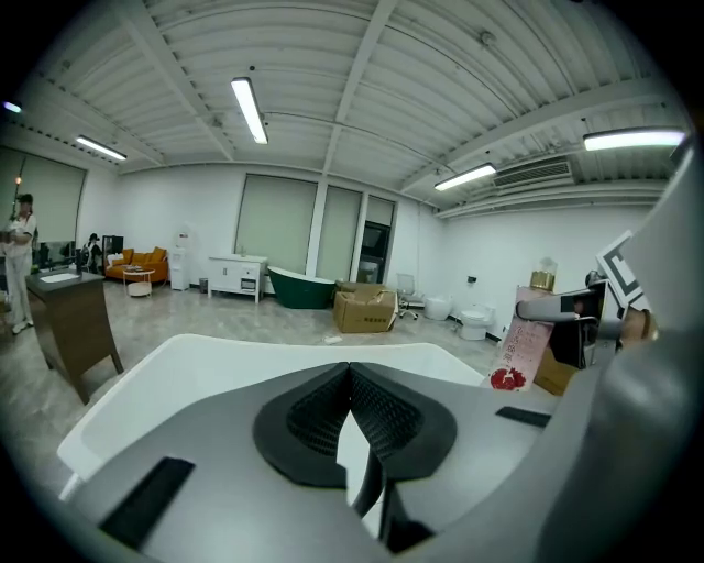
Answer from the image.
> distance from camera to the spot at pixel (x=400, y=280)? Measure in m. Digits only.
3.517
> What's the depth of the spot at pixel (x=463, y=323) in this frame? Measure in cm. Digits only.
248.0
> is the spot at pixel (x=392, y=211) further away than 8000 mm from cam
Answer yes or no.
No
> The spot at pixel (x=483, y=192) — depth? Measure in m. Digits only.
2.447
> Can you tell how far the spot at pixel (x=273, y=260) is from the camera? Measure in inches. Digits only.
126.2
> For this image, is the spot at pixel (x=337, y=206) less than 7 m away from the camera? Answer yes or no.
Yes
